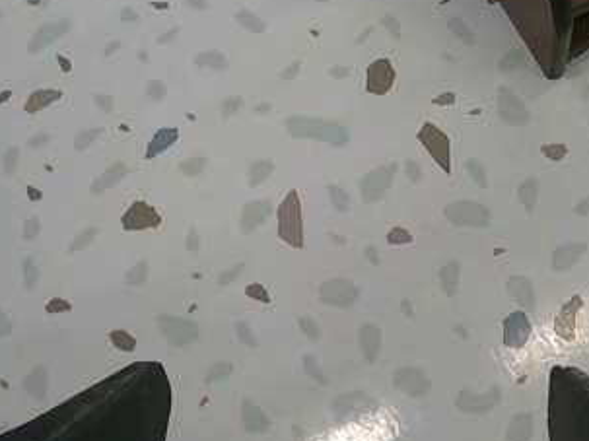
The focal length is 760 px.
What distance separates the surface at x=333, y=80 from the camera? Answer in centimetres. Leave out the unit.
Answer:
36.6
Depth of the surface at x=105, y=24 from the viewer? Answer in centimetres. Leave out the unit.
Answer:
41.2
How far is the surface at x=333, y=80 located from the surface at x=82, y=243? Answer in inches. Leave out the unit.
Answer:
5.6
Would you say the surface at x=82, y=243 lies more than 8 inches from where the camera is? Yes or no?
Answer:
yes
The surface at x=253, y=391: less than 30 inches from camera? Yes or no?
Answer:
yes
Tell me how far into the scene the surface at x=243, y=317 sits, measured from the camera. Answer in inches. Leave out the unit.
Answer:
13.5
